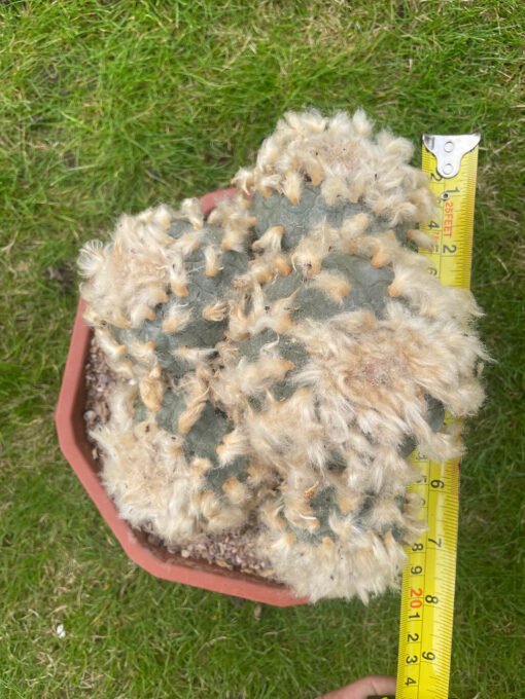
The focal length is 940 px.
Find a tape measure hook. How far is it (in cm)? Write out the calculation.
Pixel: (450, 150)
Endpoints: (435, 155), (480, 138)
Size in pixels = √((480 − 435)² + (155 − 138)²) = 48 px
True size ≈ 2.1 cm
Distance = focal length × true size ÷ size in pixels = 940 × 2.1 ÷ 48 = 41.1 cm
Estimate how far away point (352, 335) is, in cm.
30.8
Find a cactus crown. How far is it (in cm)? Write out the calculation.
Pixel: (285, 358)
Endpoints: (277, 572), (306, 115)
Size in pixels = √((306 − 277)² + (572 − 115)²) = 458 px
True size ≈ 16.6 cm
Distance = focal length × true size ÷ size in pixels = 940 × 16.6 ÷ 458 = 34.1 cm
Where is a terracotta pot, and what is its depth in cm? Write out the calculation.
Pixel: (107, 507)
Endpoints: (79, 303), (200, 587)
Size in pixels = √((200 − 79)² + (587 − 303)²) = 309 px
True size ≈ 14.3 cm
Distance = focal length × true size ÷ size in pixels = 940 × 14.3 ÷ 309 = 43.5 cm
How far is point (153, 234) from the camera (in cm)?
34.6
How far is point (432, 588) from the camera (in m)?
0.423
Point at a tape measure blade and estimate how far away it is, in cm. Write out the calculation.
Pixel: (436, 479)
Endpoints: (420, 697), (457, 138)
Size in pixels = √((457 − 420)² + (697 − 138)²) = 560 px
True size ≈ 25.2 cm
Distance = focal length × true size ÷ size in pixels = 940 × 25.2 ÷ 560 = 42.3 cm
